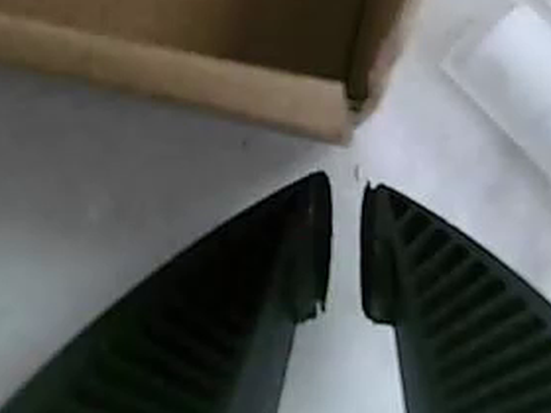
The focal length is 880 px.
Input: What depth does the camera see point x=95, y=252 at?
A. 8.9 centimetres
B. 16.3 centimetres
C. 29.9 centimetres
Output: B.
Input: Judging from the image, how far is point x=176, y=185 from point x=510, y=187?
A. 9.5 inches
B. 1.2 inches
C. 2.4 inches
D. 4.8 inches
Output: C.
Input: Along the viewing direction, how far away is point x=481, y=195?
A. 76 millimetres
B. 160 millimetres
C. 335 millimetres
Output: B.
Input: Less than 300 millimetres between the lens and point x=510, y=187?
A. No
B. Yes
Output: B.
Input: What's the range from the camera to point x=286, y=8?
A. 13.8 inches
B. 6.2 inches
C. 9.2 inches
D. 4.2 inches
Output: B.
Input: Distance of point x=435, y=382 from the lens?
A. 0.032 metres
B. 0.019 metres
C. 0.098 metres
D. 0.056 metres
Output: C.
